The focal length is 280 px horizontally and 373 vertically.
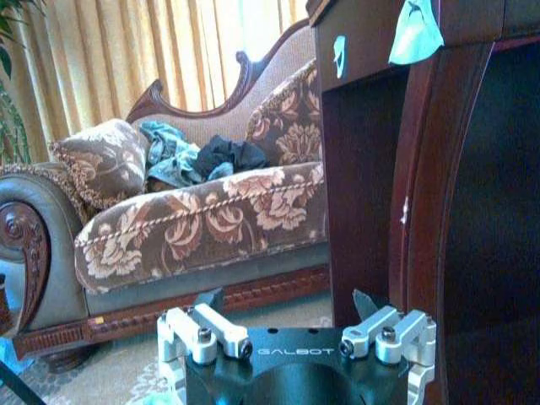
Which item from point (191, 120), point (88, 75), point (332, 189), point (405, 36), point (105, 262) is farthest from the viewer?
point (88, 75)

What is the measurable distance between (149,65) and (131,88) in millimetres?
213

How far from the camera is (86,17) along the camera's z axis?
221.0cm

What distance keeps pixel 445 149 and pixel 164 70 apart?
2.44 meters

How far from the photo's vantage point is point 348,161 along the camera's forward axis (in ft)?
2.33

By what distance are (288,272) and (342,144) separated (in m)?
0.54

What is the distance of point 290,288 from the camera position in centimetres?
112.5

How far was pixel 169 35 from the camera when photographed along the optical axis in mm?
2302

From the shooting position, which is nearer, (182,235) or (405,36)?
(405,36)

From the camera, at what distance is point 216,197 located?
100.3 centimetres

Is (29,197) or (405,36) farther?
(29,197)

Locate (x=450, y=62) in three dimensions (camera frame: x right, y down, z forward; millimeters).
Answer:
(195, -119, 300)

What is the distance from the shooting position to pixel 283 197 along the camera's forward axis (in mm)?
1007

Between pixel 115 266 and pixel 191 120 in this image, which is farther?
pixel 191 120

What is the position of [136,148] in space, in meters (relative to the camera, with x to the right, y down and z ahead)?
(-0.691, -0.222, 1.384)

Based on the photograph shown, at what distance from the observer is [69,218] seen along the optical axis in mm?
1010

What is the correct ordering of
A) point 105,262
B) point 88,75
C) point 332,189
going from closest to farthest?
point 332,189, point 105,262, point 88,75

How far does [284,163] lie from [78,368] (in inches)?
46.55

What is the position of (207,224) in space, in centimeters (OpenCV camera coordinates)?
(-23.2, 4.9, 98.6)

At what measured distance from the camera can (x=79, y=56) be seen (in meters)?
2.24

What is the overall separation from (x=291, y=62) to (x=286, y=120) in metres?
0.46

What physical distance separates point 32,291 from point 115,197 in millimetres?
382

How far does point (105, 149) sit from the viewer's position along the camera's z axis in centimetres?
111.8
